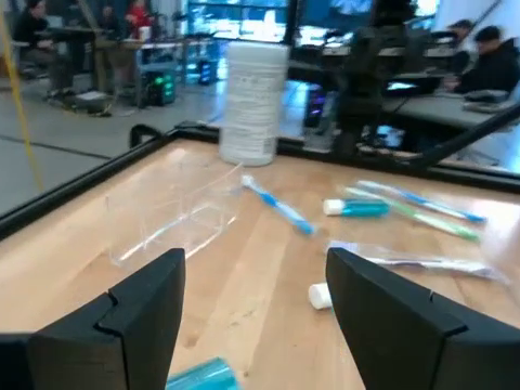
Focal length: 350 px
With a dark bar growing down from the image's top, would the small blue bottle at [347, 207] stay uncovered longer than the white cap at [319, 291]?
no
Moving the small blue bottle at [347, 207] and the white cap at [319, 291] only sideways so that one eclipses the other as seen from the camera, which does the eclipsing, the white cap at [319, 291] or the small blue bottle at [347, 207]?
the white cap
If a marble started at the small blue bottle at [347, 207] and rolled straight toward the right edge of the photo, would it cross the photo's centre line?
no
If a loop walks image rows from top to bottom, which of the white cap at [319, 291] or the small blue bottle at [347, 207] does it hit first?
the small blue bottle
